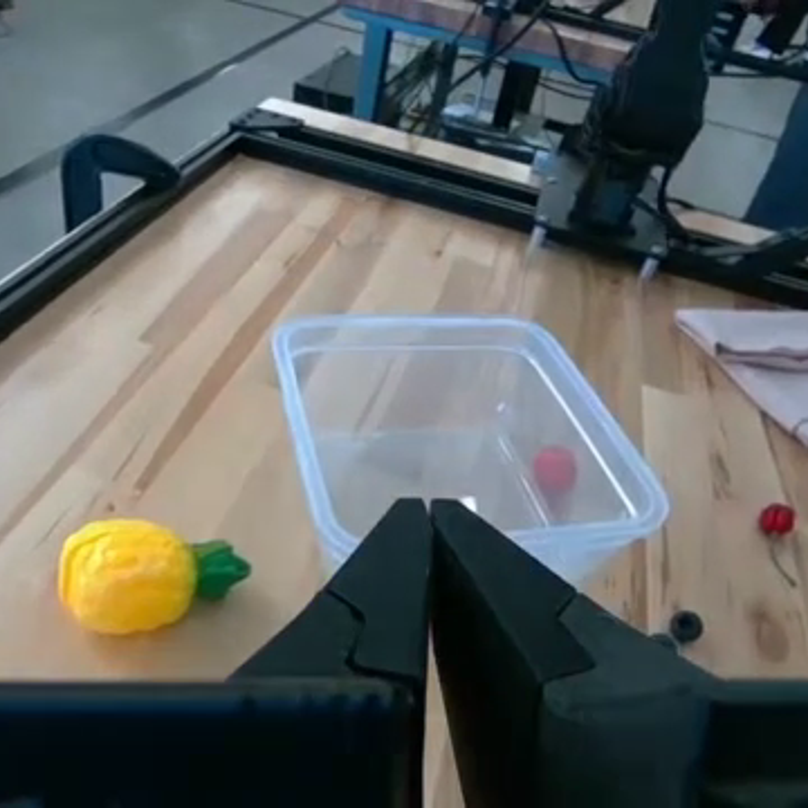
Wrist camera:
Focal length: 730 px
Gripper needs to go left or right to reach the yellow fruit?
Answer:
left
Vertical offset of the yellow fruit w.r.t. gripper axis, gripper frame. A rough figure will do.
Answer:
down: 4 inches
